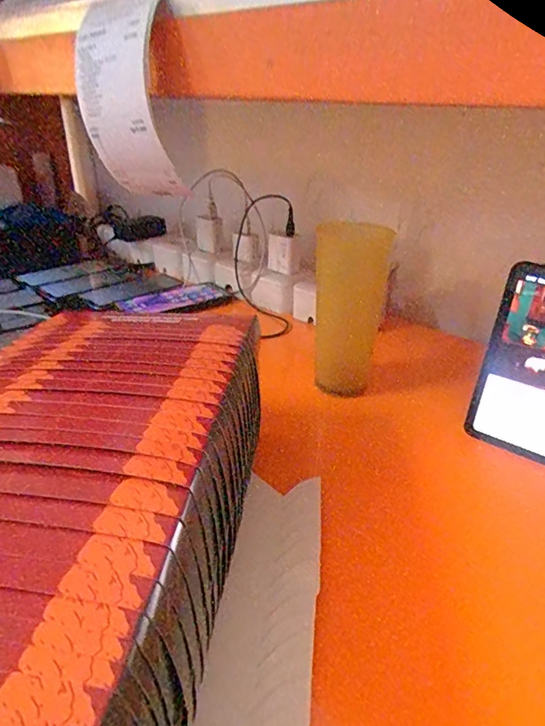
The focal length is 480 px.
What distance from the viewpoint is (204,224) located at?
783 mm

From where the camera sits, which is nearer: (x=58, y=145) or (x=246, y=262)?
(x=246, y=262)

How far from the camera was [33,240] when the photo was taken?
1174 millimetres

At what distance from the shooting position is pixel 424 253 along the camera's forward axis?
67.2 centimetres

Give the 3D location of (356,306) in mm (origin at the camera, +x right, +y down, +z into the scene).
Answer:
(88, -59, 499)

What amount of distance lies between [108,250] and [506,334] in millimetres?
715

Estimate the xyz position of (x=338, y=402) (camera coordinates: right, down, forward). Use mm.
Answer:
(72, 44, 522)

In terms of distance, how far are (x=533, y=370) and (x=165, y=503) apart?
0.34m

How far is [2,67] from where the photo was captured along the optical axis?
0.52 metres

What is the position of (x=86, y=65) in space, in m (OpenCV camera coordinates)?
(-0.139, -0.222, 0.352)

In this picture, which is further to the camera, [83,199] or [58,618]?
[83,199]

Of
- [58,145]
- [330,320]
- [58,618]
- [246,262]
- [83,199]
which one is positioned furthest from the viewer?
[83,199]

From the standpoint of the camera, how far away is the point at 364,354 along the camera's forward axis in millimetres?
520

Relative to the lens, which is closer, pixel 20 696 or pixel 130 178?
pixel 20 696

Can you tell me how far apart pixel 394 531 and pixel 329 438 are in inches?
4.63

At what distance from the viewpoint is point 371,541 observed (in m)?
0.50

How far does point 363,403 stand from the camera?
0.52 metres

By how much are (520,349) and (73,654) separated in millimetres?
391

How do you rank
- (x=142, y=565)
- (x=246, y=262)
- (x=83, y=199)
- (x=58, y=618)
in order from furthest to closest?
(x=83, y=199), (x=246, y=262), (x=142, y=565), (x=58, y=618)

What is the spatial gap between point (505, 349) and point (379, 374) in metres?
0.14

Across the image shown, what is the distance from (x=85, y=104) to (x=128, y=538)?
1.100 feet

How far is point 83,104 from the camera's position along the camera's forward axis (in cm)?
36.8

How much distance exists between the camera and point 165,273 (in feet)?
2.76
